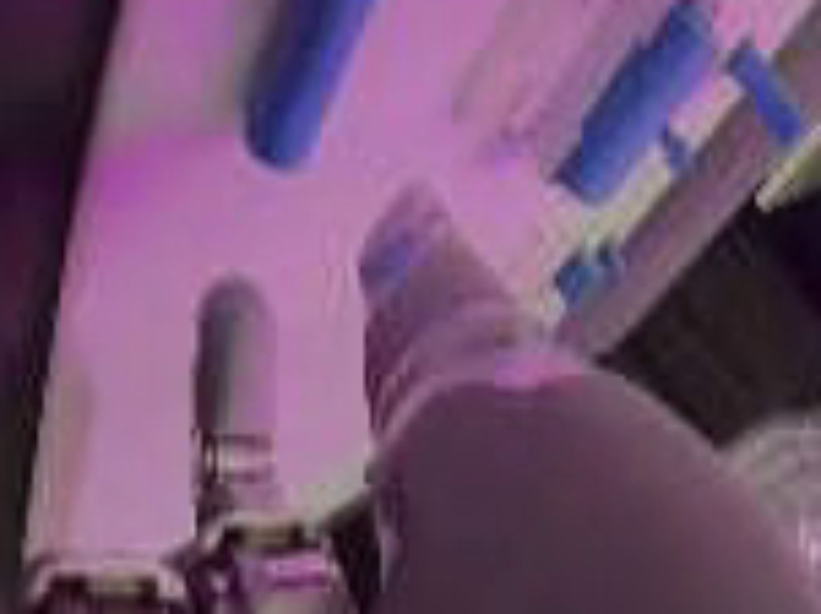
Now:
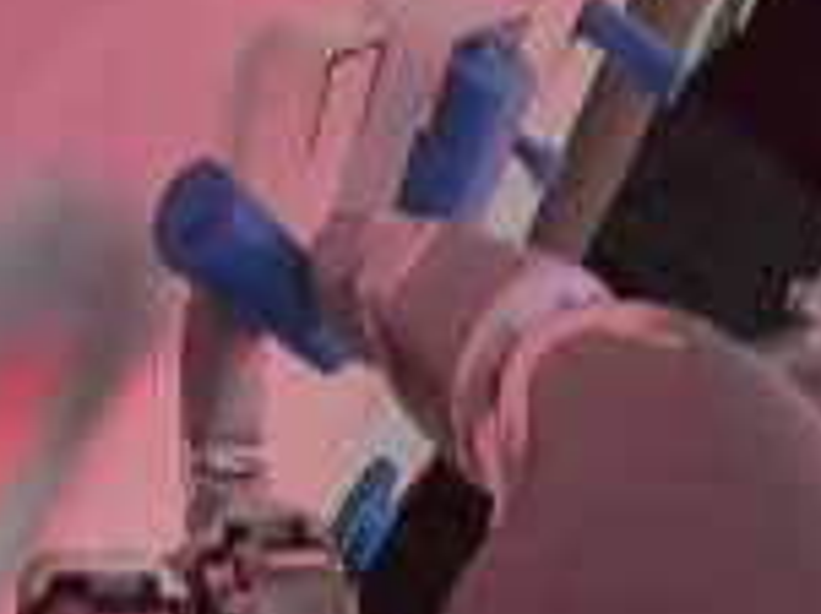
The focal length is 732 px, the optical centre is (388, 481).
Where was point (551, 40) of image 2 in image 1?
[719, 52]
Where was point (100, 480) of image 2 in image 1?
[343, 179]
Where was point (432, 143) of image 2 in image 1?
[643, 59]
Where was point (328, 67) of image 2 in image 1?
out of view
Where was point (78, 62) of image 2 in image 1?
out of view
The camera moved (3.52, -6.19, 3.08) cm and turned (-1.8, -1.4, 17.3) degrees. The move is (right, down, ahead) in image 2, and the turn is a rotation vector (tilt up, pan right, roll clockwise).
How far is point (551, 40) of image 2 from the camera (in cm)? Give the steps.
Match in image 1: (719, 52)
Lens distortion: too large to triangulate
Depth ~ 24.9 cm
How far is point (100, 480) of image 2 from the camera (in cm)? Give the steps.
Match in image 1: (343, 179)
Lens distortion: too large to triangulate
Depth ~ 14.9 cm
